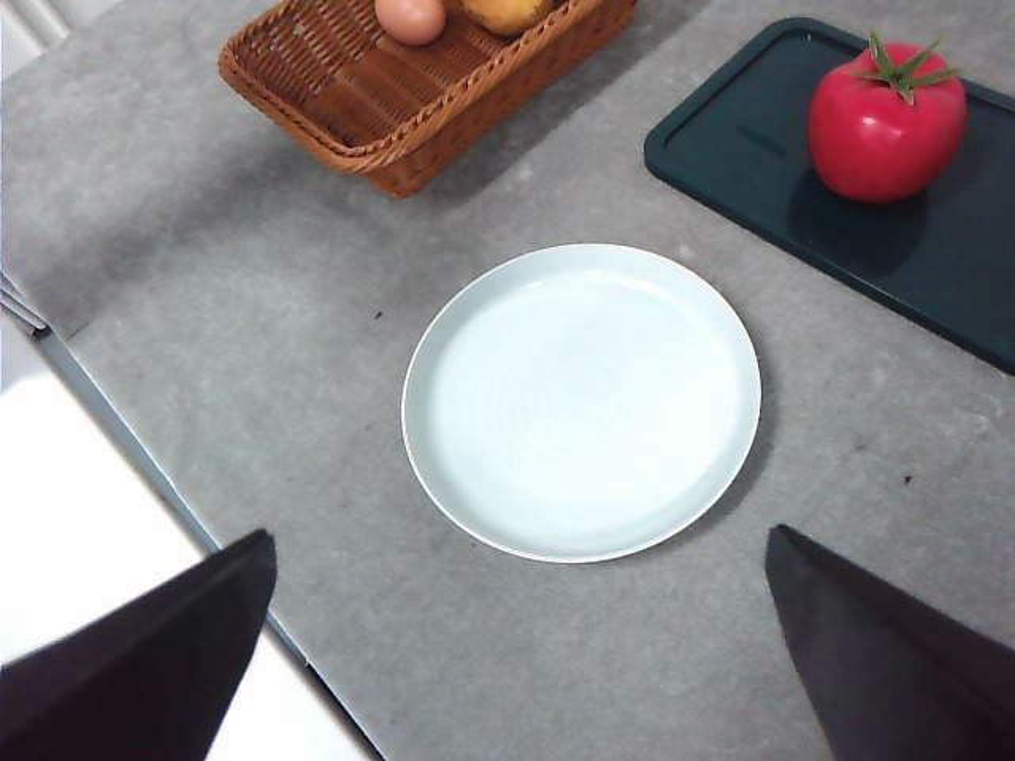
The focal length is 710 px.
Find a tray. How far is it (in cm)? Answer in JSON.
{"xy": [931, 254], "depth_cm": 38.3}
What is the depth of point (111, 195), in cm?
54.7
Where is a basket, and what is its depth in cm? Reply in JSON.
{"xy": [383, 110], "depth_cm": 52.6}
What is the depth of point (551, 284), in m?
0.420
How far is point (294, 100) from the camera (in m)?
0.542
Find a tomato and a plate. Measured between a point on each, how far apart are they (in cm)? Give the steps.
Tomato: at (885, 119), depth ≈ 35.3 cm
Plate: at (582, 389), depth ≈ 38.6 cm
Gap in the image plane ≈ 19.7 cm
Depth gap = 38.6 - 35.3 = 3.3 cm
Straight-line distance = √(gap in the image plane² + depth gap²) = √(19.7² + 3.3²) = 20.0 cm
